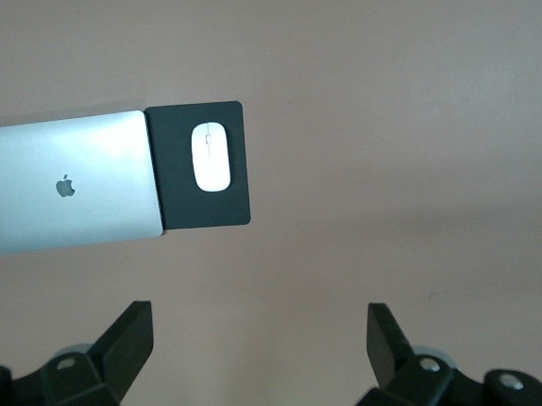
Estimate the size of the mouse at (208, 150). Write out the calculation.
Actual size ~ 11.4 cm
Opposite edges: (206, 122), (213, 190)
Size in the image = sqrt((213 - 206)**2 + (190 - 122)**2) = 68 px
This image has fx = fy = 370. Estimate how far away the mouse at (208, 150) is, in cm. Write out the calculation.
Depth = focal length * actual size / size in the image = 370 * 11.4 / 68 = 62.0 cm
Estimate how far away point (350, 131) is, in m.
0.614
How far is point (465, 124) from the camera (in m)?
0.615
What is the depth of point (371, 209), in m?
0.630
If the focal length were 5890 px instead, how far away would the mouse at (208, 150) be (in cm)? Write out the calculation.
Depth = focal length * actual size / size in the image = 5890 * 11.4 / 68 = 987.4 cm
